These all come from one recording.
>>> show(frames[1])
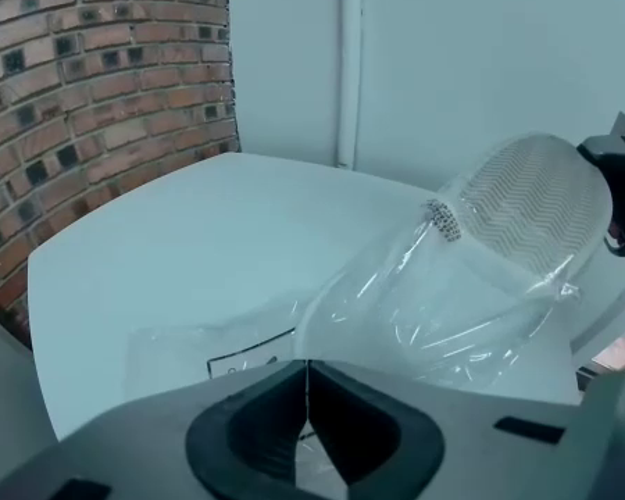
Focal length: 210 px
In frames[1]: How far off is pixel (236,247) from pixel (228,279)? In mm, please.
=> 51
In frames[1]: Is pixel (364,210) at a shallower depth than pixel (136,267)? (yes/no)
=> No.
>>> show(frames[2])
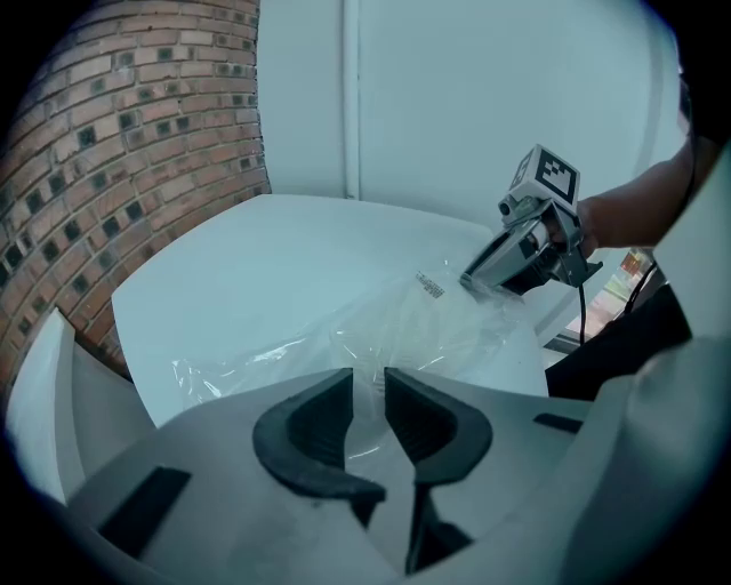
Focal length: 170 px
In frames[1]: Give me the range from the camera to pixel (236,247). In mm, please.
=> 234
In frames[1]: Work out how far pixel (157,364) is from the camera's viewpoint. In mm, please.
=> 121
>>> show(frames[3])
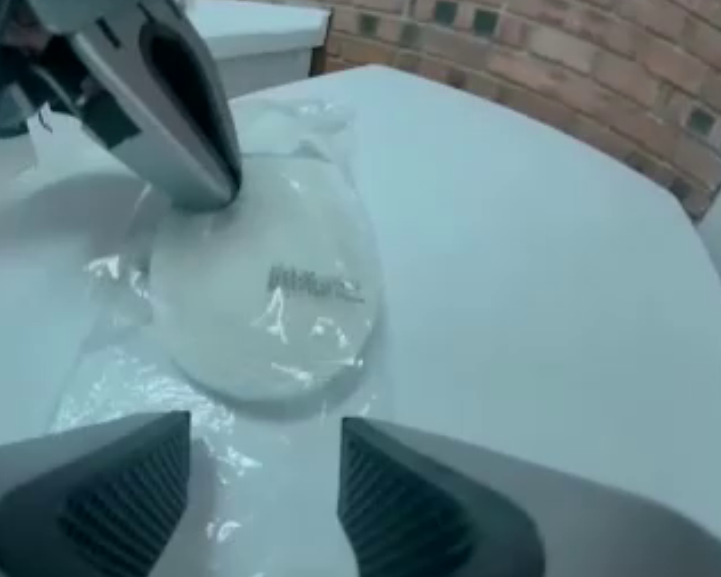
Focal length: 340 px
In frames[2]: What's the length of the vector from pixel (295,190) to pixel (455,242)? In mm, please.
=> 615
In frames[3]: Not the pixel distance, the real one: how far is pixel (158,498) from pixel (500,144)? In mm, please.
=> 475
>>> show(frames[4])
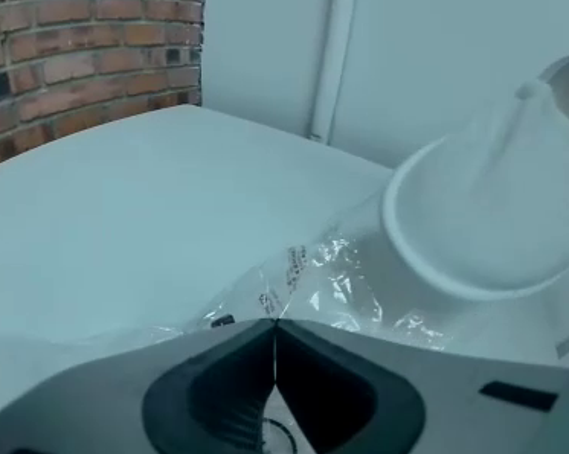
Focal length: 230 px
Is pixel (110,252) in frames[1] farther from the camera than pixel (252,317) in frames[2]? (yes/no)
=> Yes.
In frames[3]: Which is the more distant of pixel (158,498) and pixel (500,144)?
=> pixel (500,144)
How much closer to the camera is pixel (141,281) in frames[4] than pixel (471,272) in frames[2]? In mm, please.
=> 32
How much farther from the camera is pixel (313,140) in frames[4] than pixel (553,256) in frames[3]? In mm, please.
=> 226
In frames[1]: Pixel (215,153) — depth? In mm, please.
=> 616
